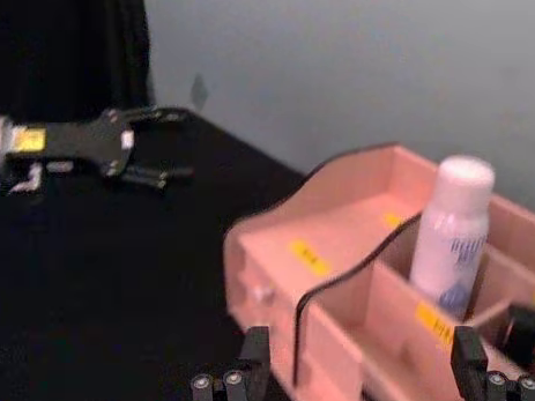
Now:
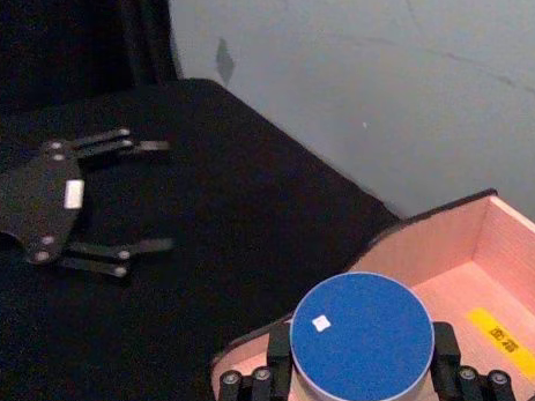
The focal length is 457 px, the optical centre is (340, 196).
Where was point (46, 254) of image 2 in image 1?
[114, 170]
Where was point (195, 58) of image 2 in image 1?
[171, 94]
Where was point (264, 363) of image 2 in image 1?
[256, 236]
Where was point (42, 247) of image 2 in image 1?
[110, 167]
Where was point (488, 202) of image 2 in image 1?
[393, 152]
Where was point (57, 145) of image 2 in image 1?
[113, 112]
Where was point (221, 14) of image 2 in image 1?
[199, 55]
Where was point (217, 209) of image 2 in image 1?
[202, 191]
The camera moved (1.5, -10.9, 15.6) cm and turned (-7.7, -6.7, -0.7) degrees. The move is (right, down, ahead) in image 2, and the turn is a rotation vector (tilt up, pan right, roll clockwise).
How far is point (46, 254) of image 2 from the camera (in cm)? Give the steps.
In image 1: (114, 170)
Lens distortion: small
Corrected for the turn = (114, 170) rotated by (7.7, 6.7, 0.7) degrees = (175, 108)
Parallax in y = 108 − 254 = -146 px
Pixels from centre = 108 − 196 = -88 px
Depth = (focal length × move down − pixels from centre × move ahead) ÷ parallax = (457 × (-10.9) − (-88) × 15.6) ÷ (-146) = (-4981.3 − (-1372.8)) ÷ (-146) = -3608.5 ÷ (-146) = 24.7 cm
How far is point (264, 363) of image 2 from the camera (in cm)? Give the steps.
In image 1: (256, 236)
Lens distortion: small
Corrected for the turn = (256, 236) rotated by (7.7, 6.7, 0.7) degrees = (310, 174)
Parallax in y = 174 − 363 = -189 px
Pixels from centre = 174 − 196 = -22 px
Depth = (focal length × move down − pixels from centre × move ahead) ÷ parallax = (457 × (-10.9) − (-22) × 15.6) ÷ (-189) = (-4981.3 − (-343.2)) ÷ (-189) = -4638.1 ÷ (-189) = 24.5 cm
